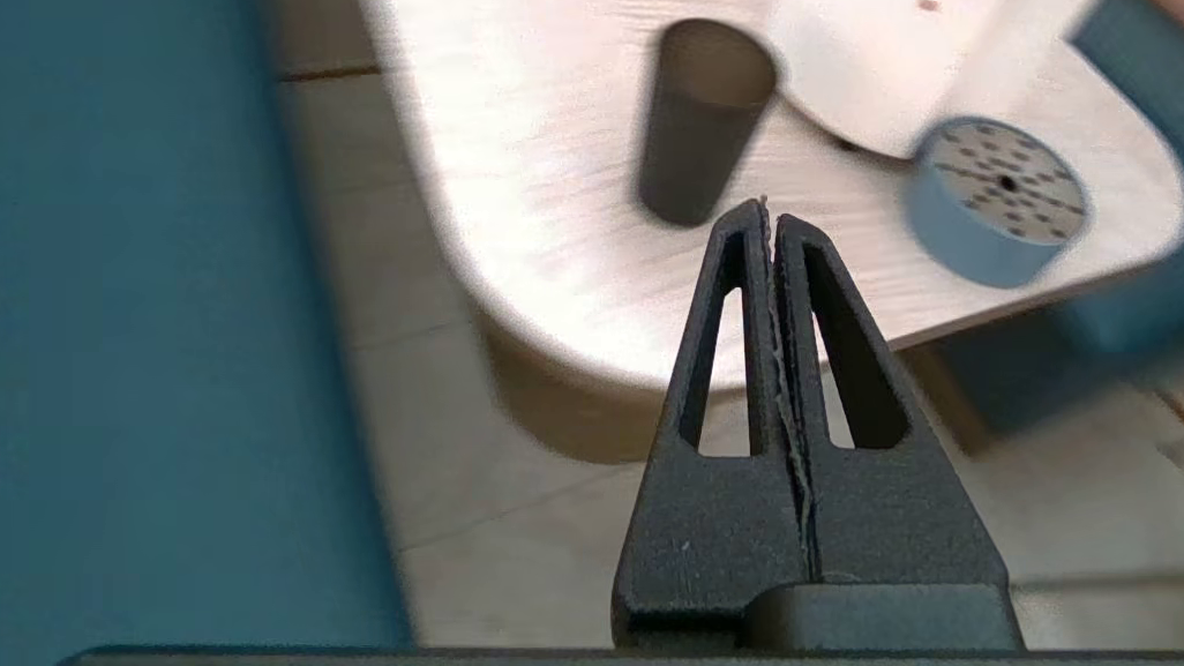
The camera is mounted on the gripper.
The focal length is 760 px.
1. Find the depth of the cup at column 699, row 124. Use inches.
16.7 inches
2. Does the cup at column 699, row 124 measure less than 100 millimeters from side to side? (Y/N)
Y
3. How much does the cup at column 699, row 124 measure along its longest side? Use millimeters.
129 millimeters
